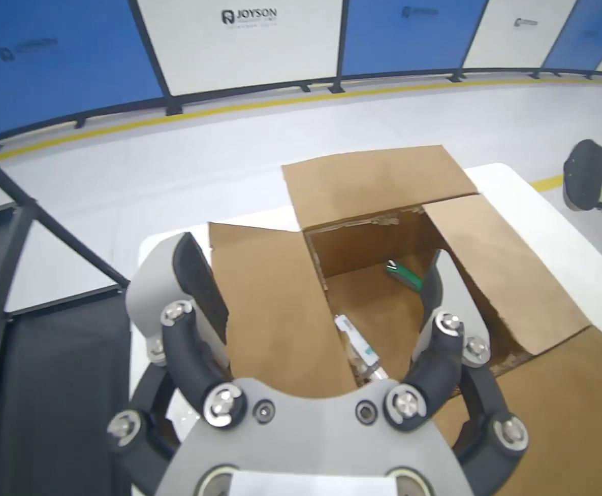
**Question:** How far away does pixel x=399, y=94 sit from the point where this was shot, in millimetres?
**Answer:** About 2276 millimetres.

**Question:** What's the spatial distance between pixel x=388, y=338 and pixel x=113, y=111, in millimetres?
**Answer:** About 2631 millimetres.

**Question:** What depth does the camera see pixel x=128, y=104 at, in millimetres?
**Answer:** About 1944 millimetres.

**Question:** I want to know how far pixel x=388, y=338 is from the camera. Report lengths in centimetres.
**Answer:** About 39.8 centimetres.

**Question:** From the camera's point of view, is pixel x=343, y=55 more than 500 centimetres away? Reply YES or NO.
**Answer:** NO.

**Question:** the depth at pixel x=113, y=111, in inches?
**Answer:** About 77.1 inches.

